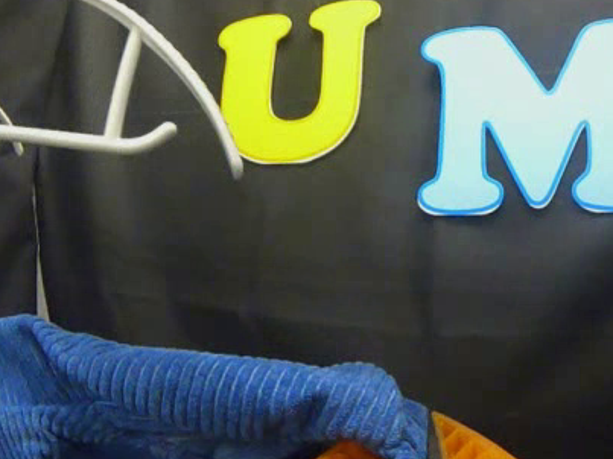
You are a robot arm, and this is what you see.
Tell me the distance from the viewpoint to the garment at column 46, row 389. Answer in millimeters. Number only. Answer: 154
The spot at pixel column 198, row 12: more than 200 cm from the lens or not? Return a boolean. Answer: False
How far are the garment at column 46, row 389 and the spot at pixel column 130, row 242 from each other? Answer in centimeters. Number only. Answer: 84.4
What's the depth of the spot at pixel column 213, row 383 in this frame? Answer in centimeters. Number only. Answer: 12.8
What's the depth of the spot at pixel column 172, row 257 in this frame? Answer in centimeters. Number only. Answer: 89.3
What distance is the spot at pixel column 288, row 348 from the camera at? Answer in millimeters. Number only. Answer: 766
